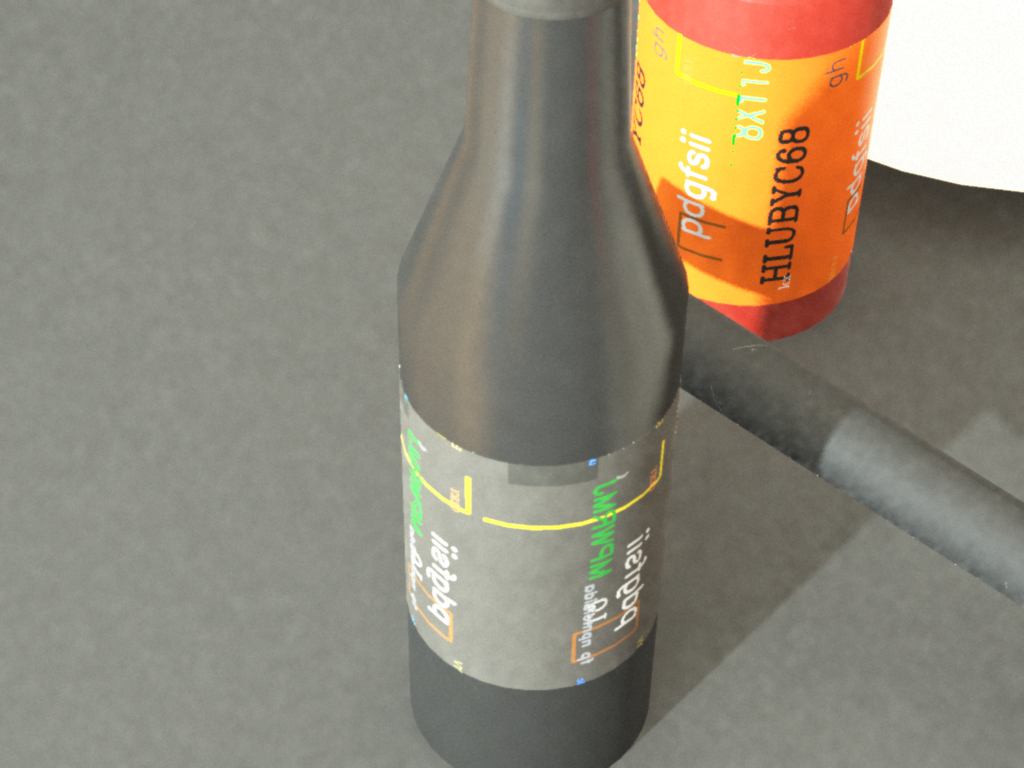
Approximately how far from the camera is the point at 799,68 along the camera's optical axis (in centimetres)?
56.3

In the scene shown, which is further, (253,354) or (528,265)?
(253,354)

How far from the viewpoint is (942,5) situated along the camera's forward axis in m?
0.75

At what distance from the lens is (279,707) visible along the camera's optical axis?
539 millimetres

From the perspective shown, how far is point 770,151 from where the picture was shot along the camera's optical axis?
582mm

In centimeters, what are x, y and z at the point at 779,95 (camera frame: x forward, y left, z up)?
(56.9, -7.0, 7.5)

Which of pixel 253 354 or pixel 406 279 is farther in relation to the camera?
pixel 253 354

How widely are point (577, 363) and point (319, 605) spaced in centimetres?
16.4

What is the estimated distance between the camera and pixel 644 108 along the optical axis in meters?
0.60

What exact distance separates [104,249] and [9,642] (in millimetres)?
150

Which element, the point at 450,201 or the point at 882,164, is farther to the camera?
the point at 882,164

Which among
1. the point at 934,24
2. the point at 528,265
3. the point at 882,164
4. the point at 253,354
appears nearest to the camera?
the point at 528,265

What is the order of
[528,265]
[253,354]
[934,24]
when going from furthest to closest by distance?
1. [934,24]
2. [253,354]
3. [528,265]

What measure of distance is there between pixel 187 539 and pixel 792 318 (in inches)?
7.31

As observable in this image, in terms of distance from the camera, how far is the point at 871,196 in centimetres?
68.0

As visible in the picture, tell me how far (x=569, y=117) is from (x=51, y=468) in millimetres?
251

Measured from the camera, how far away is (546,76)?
15.36 inches

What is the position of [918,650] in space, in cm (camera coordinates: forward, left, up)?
(55.4, -10.4, -6.8)

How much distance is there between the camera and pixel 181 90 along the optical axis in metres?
0.71

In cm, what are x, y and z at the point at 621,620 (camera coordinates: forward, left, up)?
(48.7, -2.5, -5.3)

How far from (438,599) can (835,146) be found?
18.4 centimetres

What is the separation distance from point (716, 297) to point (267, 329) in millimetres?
131

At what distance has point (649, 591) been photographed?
492mm
